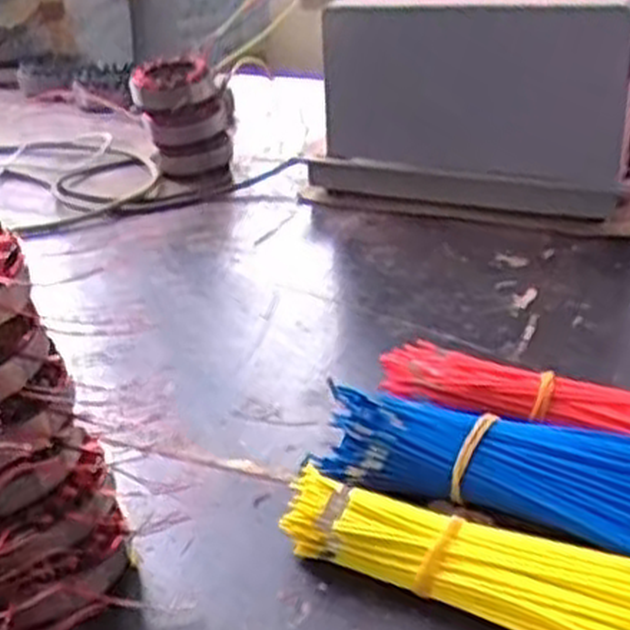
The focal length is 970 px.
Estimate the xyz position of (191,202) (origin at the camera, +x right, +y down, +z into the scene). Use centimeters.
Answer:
(-12.6, -11.5, 99.8)

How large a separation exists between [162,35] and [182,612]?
2.10 m

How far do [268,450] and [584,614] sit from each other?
228 millimetres

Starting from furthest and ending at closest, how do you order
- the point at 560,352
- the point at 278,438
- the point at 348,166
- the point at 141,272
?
the point at 348,166 > the point at 141,272 > the point at 560,352 > the point at 278,438

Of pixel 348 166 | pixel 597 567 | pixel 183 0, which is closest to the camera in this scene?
pixel 597 567

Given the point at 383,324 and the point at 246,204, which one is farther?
the point at 246,204

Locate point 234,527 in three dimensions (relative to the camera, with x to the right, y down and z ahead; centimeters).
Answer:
(-4.5, 11.9, 54.2)

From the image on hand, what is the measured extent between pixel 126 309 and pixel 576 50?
0.47 metres

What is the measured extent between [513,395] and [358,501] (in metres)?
0.15

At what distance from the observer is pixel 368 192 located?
38.26 inches

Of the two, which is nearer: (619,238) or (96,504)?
(96,504)

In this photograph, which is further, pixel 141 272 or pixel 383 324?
pixel 141 272

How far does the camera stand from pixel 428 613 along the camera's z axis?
47.0 cm

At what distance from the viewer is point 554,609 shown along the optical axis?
442 millimetres

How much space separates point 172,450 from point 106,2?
5.764 ft

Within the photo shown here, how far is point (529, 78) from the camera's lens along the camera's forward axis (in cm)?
93.7

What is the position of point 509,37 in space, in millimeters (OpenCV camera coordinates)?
(180, -258, 890)

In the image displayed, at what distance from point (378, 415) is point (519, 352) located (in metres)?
0.19

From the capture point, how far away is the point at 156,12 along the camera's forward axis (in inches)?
92.75

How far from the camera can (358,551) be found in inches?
19.23

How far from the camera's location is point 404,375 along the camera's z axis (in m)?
0.63

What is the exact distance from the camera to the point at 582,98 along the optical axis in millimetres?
939

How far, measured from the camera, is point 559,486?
0.51 metres
